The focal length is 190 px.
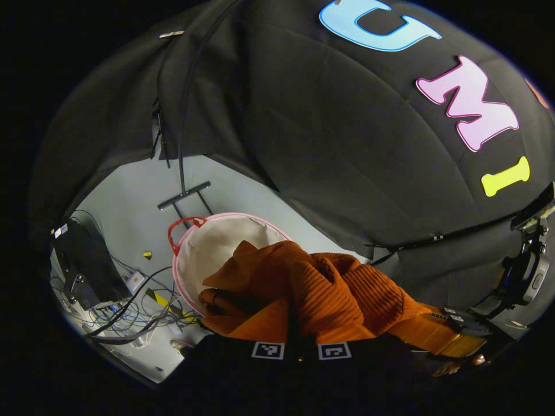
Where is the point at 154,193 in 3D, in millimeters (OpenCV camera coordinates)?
(-707, -97, 878)

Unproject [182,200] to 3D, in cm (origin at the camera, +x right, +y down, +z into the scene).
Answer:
(-54.0, -5.1, 94.6)

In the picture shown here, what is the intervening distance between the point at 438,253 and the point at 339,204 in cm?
69.0

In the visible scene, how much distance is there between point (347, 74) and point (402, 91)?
6.75 inches

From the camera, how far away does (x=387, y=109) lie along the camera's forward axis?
1.356 feet

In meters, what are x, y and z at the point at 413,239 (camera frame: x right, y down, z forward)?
(0.769, 0.206, 0.836)

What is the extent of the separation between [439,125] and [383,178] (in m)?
0.341

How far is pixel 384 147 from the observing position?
0.530 metres

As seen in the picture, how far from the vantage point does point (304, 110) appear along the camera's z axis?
0.553 meters

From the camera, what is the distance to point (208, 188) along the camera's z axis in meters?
1.035

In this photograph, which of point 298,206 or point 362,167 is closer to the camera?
point 362,167

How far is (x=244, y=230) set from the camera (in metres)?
0.587

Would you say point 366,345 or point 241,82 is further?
point 241,82

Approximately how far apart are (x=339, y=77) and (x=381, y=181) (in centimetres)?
48.2

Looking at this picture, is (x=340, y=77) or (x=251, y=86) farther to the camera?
(x=251, y=86)

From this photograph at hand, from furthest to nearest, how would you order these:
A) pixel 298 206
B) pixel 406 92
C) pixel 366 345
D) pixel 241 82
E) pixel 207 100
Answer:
pixel 298 206 → pixel 207 100 → pixel 241 82 → pixel 406 92 → pixel 366 345

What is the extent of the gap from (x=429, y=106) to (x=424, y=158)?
22.1 cm

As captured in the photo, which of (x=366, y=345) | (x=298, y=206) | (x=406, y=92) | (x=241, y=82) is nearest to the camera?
(x=366, y=345)

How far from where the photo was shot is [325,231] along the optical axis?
119.7 centimetres

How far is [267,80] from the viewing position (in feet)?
1.613

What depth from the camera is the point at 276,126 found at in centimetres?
67.4

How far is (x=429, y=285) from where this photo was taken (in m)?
0.701

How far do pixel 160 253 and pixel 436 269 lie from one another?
4.937ft
